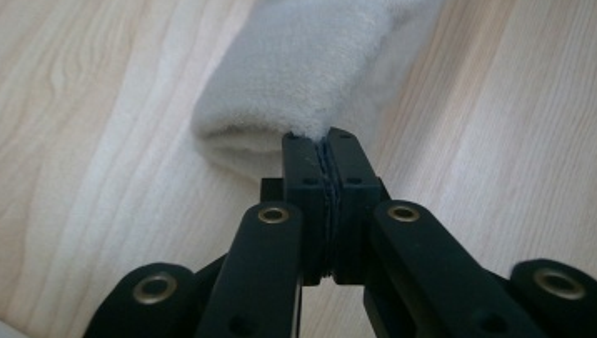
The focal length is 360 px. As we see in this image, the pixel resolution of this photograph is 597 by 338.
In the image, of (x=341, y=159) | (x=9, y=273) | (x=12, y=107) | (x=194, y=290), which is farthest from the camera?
(x=12, y=107)

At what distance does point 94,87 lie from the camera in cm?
18.0

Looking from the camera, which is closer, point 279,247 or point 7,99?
point 279,247

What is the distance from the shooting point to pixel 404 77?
0.182 meters

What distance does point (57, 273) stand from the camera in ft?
0.512

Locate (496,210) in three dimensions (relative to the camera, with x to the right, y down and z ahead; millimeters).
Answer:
(91, 19, 167)

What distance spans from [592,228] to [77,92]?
25.5cm

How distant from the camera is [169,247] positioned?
16.0 centimetres

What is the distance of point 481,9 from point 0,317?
27.5 centimetres

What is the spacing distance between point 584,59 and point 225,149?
0.190 metres

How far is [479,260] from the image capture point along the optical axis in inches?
6.34

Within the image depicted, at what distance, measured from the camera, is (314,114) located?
0.120 m

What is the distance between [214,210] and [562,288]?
132 mm

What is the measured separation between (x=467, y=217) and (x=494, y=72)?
7.8 centimetres

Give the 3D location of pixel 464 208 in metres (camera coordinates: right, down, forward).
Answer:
(0.076, 0.018, 0.167)

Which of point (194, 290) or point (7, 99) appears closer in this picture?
point (194, 290)

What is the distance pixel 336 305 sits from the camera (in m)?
0.155

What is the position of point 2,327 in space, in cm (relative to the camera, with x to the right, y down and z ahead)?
(-12.4, 6.7, 14.9)

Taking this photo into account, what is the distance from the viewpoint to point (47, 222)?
162mm

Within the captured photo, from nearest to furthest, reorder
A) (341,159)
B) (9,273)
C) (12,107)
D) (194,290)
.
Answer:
(194,290) → (341,159) → (9,273) → (12,107)

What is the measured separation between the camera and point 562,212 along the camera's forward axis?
0.168 metres

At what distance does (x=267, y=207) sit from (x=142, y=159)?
0.368 ft

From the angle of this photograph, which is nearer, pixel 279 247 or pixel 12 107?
pixel 279 247
